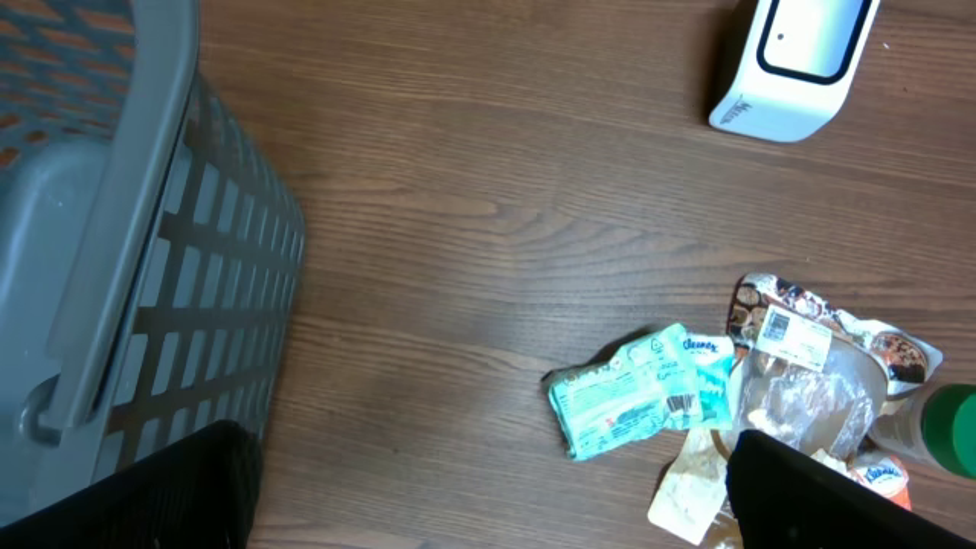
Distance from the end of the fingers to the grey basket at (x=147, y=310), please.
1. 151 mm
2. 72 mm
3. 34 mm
1. 151 mm
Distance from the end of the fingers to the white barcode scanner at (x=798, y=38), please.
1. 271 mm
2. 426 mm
2. 426 mm
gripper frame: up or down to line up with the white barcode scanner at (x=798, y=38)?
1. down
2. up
2. up
